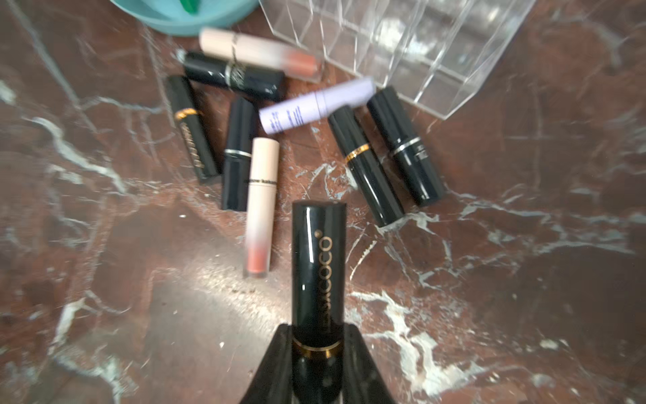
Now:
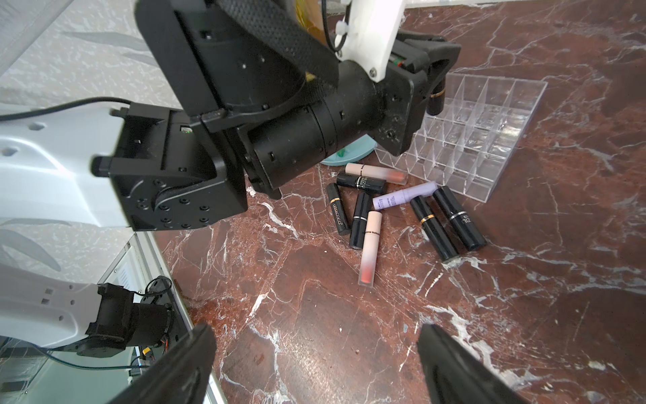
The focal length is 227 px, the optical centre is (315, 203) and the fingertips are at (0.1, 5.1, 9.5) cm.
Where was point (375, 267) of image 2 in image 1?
[272, 241]
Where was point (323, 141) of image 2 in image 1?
out of view
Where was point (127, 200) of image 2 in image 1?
out of view
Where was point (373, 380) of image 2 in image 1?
out of view
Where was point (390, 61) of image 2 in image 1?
out of view
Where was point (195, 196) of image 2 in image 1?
out of view
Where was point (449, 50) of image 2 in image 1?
out of view
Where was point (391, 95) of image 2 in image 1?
out of view
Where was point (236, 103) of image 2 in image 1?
out of view
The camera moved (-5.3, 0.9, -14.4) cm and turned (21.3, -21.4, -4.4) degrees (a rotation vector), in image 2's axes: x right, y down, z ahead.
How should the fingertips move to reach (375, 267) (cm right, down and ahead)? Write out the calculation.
Same point in image 1: (272, 241)
Lens distortion: small
Without the rotation = (272, 241) rotated by (-21.3, 21.4, 4.4) degrees = (352, 338)
Shift in y = 338 - 267 = 71 px
Pixels from centre = 338 - 203 = 135 px
Depth = (focal length * move down - pixels from centre * move ahead) / shift = (227 * 0.9 - 135 * (-14.4)) / 71 = (204.3 - (-1944)) / 71 = 2148.3 / 71 = 30.3 cm
Right of the camera ~ 8.1 cm
Down from the camera ~ 8.0 cm
Offset = (right, down, depth) - fingertips = (8.1, 8.0, 30.3) - (0.1, 5.1, 9.5) = (8.0, 2.9, 20.8) cm
If I closed now, would that point be between the fingertips? no
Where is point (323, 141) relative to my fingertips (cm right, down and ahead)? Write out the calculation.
Same point in image 1: out of view, so can't triangulate
Estimated depth ~ 16.5 cm
Right of the camera ~ 0.6 cm
Down from the camera ~ -4.2 cm
Offset = (right, down, depth) - fingertips = (0.6, -4.2, 16.5) - (0.1, 5.1, 9.5) = (0.5, -9.3, 7.0) cm
If I closed now, would that point be between the fingertips? no
